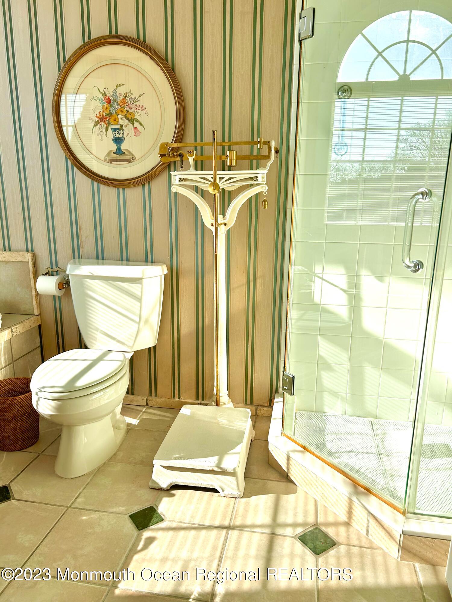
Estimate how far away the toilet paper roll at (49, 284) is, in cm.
236.5
